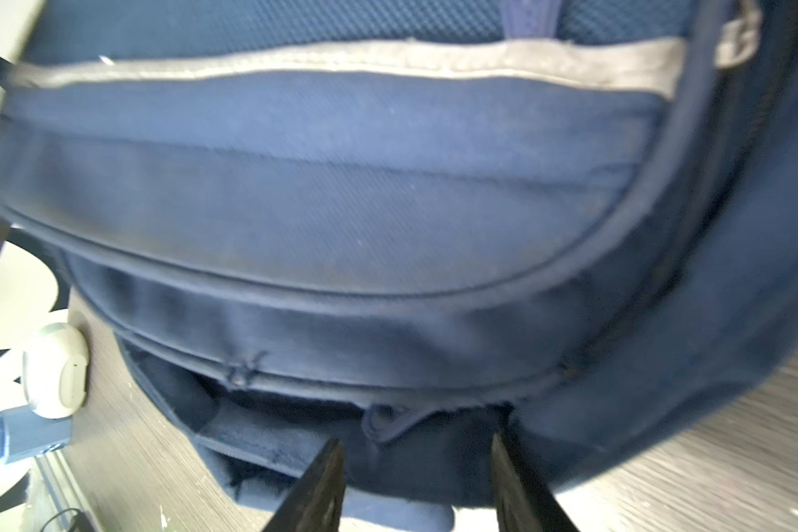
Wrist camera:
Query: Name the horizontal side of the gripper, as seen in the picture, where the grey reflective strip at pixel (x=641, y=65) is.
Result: right
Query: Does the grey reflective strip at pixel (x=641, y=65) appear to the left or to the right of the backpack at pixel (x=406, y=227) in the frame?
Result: right
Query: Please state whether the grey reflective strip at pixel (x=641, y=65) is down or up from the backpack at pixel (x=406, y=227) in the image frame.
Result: up
